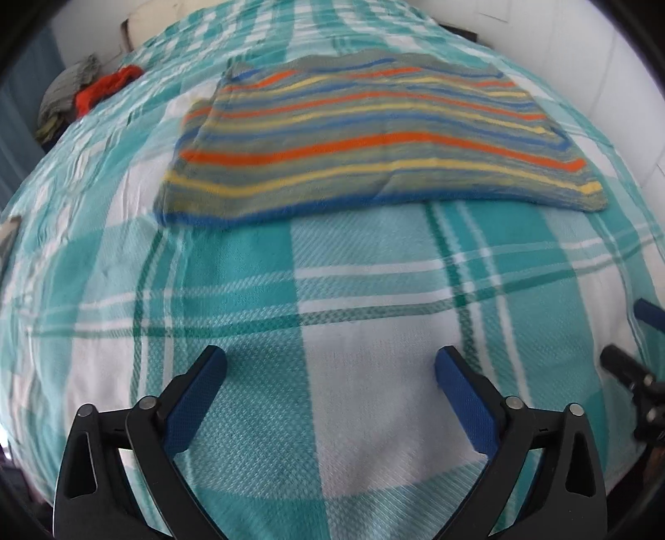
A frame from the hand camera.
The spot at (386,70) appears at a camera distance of 21.5 centimetres.
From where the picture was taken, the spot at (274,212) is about 13.4 centimetres away.
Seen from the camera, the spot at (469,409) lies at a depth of 6.9 centimetres.
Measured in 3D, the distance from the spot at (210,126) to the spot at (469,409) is 24.9 centimetres.
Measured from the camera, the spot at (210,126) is 17.3 centimetres away.
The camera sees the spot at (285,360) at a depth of 10.0 centimetres.
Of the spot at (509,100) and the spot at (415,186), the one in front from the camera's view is the spot at (415,186).
